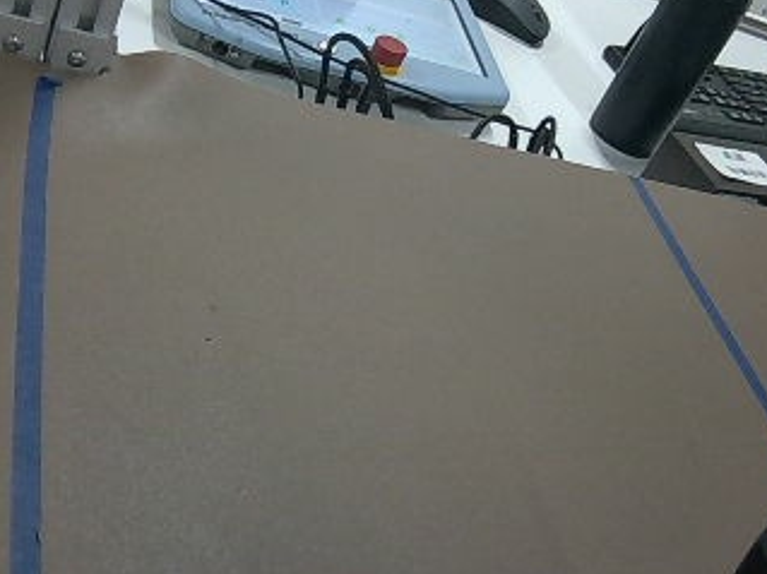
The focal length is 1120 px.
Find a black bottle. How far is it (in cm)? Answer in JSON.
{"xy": [705, 3], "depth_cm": 97.7}
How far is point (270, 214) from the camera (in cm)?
57.3
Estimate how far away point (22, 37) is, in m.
0.576
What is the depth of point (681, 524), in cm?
51.5
